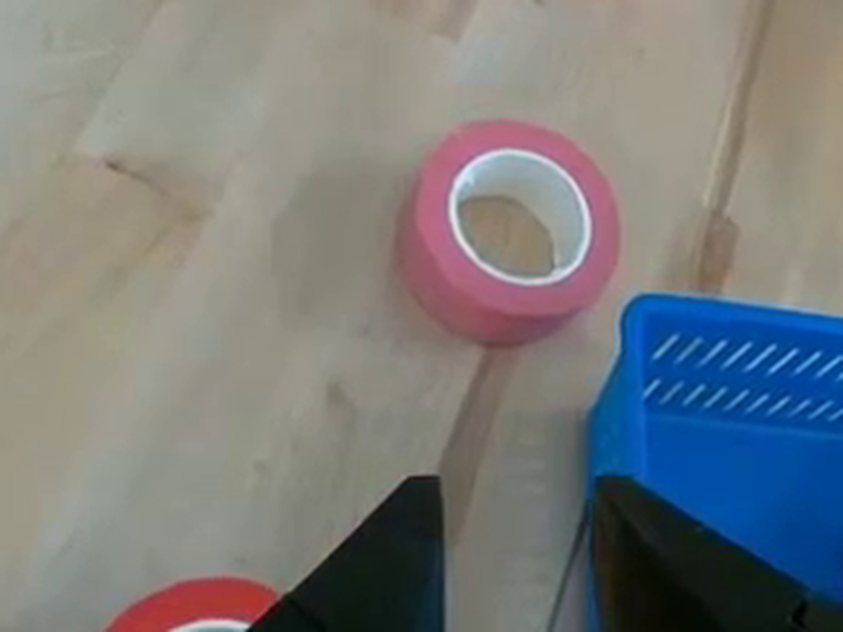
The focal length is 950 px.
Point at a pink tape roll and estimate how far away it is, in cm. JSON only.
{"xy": [500, 157], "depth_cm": 27.6}
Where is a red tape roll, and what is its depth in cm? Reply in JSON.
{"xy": [206, 604], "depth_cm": 21.5}
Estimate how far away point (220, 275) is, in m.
0.27
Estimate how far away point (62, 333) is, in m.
0.25
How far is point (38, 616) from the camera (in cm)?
22.9
